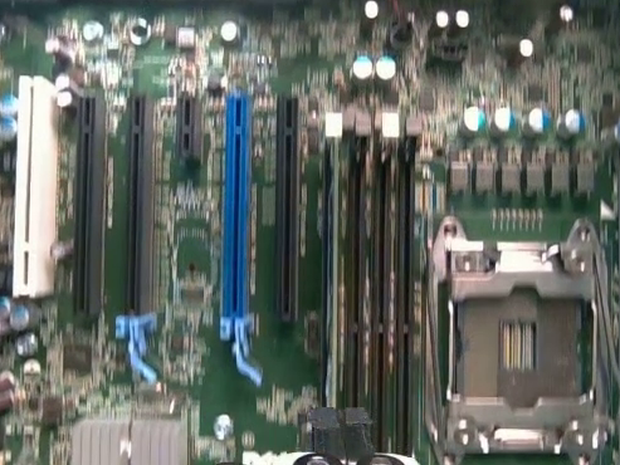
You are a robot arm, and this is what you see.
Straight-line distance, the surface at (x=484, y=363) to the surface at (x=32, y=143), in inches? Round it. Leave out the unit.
8
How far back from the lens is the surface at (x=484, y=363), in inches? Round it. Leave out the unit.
8
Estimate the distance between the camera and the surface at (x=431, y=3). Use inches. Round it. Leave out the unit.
8
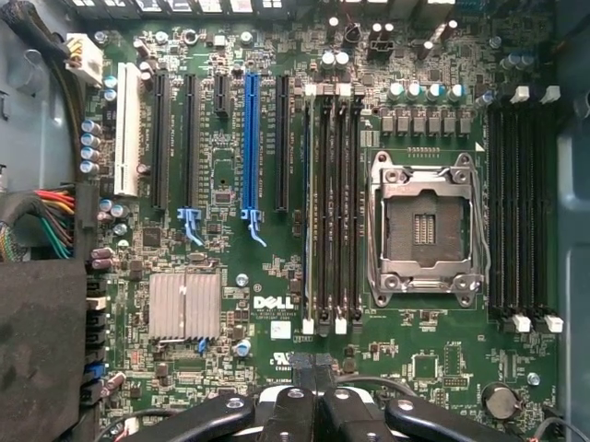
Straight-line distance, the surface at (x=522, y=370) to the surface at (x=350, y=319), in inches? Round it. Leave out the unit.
5
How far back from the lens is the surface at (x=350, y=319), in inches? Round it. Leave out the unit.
9
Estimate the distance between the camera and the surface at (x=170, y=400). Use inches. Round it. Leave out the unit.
10
